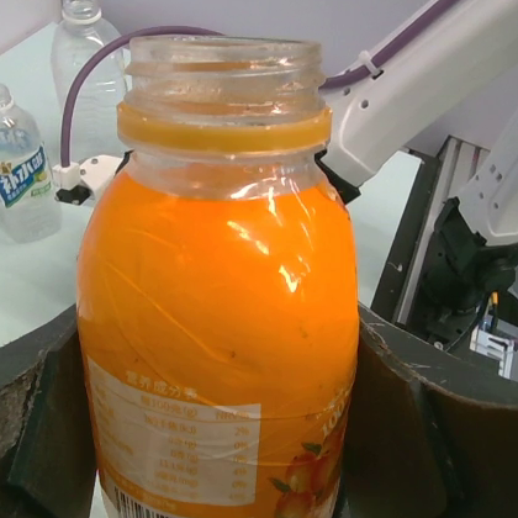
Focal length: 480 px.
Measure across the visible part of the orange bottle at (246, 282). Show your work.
True size ~ 5.6 cm
Endpoints: (78, 282), (357, 282)
Apparent size = 357 - 78 = 279 px
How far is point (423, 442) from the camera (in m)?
0.07
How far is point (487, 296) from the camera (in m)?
0.58
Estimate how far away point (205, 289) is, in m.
0.08
